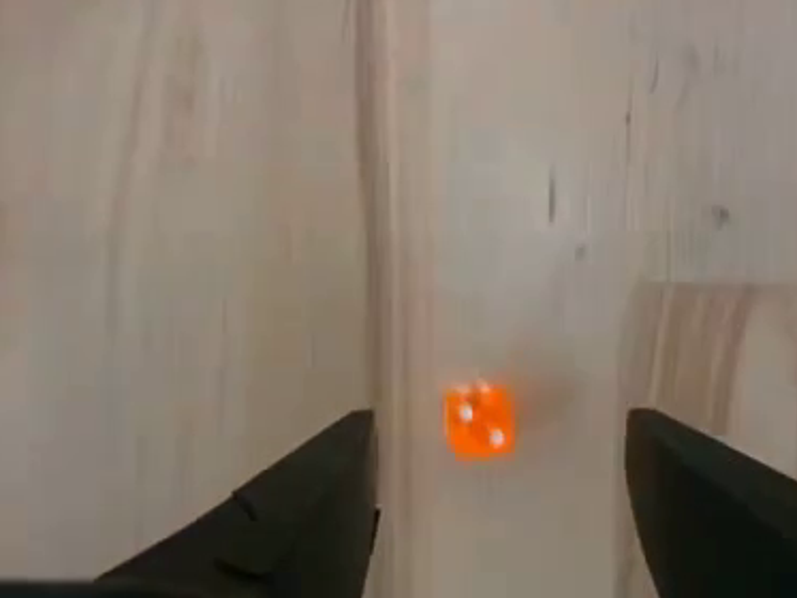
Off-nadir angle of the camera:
1 deg
